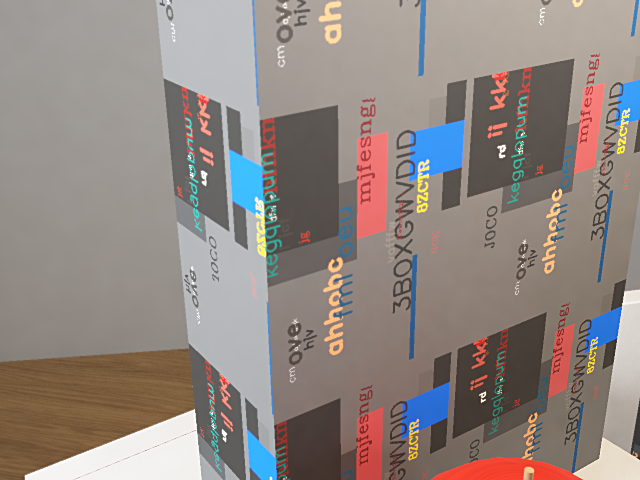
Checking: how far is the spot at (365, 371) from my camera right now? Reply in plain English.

253 mm or so.

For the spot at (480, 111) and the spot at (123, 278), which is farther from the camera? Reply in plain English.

The spot at (123, 278) is further.

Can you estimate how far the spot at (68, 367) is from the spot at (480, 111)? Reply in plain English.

It comes to 2933 mm.

